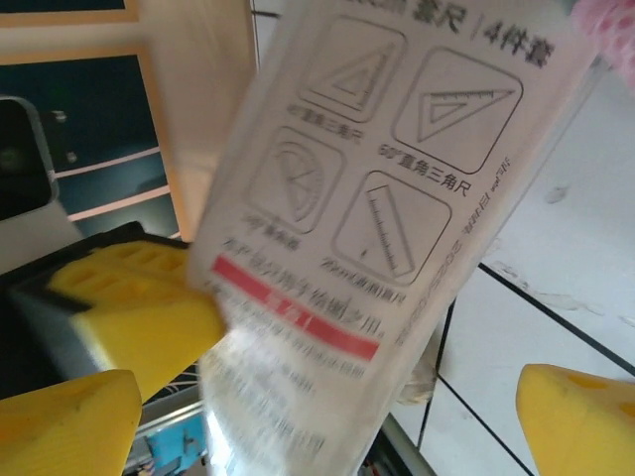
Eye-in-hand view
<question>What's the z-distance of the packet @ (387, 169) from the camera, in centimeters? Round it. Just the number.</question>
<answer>10</answer>
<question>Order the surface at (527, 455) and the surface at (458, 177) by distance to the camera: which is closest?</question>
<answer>surface at (458, 177)</answer>
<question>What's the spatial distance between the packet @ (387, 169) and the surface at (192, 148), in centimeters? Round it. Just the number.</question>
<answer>45</answer>
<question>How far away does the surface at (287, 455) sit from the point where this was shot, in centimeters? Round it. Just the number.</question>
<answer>12</answer>
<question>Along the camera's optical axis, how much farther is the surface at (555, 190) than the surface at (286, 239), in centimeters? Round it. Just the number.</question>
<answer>4</answer>
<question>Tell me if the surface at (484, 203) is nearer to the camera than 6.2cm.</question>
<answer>No.</answer>
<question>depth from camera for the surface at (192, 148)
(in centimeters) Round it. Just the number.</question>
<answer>50</answer>
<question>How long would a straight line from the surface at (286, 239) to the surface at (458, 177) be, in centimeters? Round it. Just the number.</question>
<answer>5</answer>
